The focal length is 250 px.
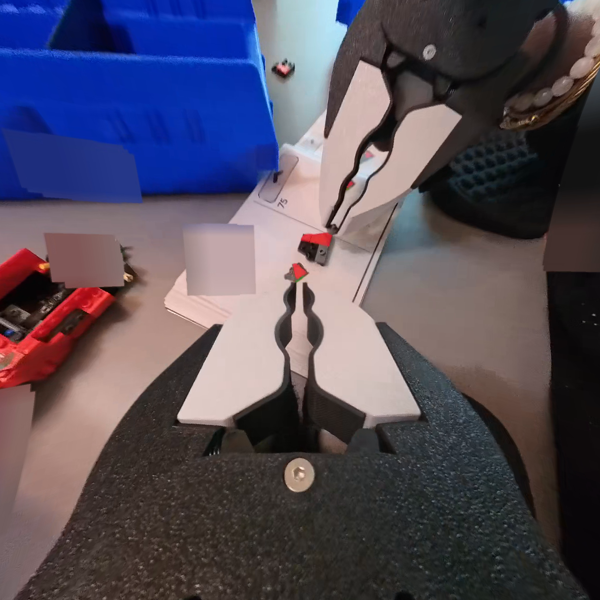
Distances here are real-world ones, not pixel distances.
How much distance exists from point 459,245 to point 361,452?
0.23m

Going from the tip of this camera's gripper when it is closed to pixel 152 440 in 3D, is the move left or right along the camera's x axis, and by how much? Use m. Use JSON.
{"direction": "left", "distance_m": 0.035}

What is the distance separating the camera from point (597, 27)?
0.14 m

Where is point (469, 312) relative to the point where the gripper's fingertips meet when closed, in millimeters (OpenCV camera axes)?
(136, 18, 57)

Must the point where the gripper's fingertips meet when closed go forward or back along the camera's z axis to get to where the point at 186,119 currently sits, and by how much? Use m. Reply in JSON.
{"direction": "forward", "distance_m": 0.020}

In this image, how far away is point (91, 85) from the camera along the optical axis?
0.461 ft

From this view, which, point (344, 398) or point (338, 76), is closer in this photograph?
point (344, 398)

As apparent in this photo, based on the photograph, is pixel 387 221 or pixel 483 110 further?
pixel 387 221

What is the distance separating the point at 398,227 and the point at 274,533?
0.786 feet

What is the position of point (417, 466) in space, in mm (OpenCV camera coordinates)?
(24, 34, 51)

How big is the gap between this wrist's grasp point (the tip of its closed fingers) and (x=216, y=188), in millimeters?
143

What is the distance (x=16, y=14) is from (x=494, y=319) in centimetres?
51.1

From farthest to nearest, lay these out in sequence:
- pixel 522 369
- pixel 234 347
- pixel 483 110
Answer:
pixel 522 369
pixel 483 110
pixel 234 347

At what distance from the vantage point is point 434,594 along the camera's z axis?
0.04 metres

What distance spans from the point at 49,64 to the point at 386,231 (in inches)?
9.30

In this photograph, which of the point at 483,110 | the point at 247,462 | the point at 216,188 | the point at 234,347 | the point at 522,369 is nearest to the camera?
the point at 247,462

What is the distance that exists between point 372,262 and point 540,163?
9.02 inches

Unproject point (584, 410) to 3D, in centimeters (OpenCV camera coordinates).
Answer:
(18.5, 7.2, 16.4)

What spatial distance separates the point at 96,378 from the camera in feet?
0.51

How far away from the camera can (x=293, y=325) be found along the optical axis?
18.2 cm

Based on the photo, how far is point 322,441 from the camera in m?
0.15

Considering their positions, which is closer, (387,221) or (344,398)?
(344,398)

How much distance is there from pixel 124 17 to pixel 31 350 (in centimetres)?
33.0

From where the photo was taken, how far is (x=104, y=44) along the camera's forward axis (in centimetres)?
24.3

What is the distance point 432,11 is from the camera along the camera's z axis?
0.399 ft

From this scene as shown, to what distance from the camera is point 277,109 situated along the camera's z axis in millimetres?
299

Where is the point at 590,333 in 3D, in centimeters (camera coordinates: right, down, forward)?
(21.0, 2.4, 18.2)
